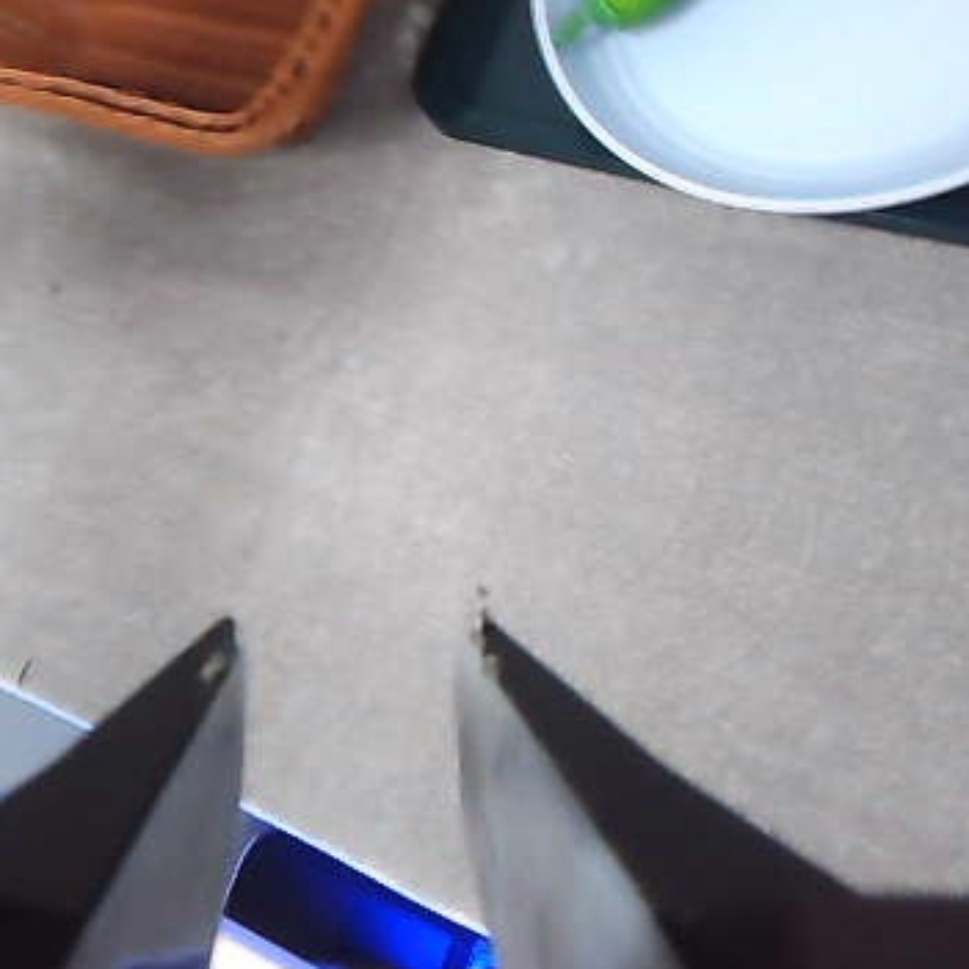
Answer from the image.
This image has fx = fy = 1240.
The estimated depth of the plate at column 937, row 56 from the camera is 39 cm.
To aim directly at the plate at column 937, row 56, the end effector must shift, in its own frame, up.
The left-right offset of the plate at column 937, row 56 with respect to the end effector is 18 cm right.
